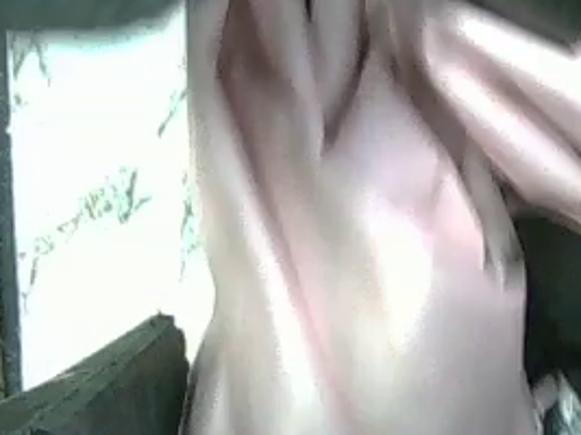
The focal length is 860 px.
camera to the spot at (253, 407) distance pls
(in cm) 12.1
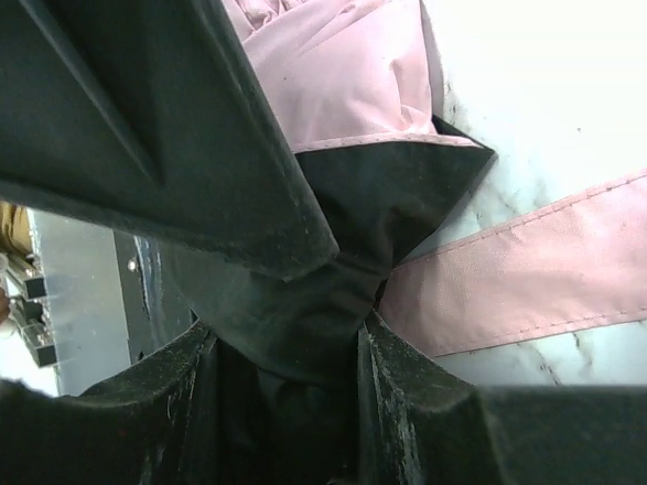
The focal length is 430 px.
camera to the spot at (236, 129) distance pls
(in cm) 7.5
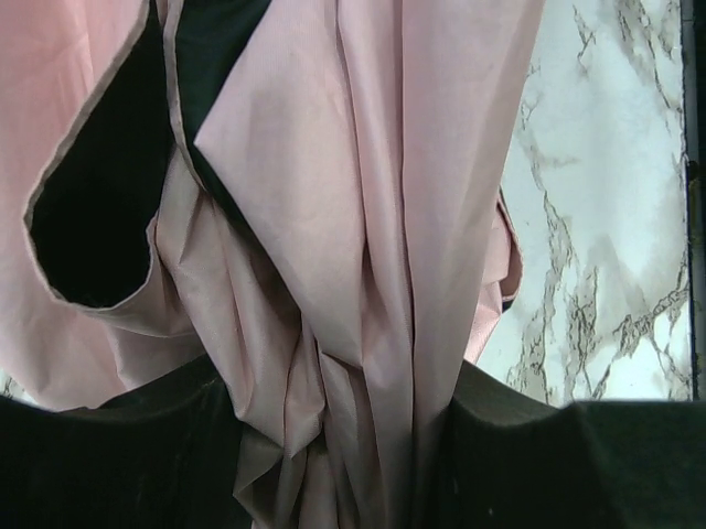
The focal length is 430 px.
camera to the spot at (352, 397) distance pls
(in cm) 7.7
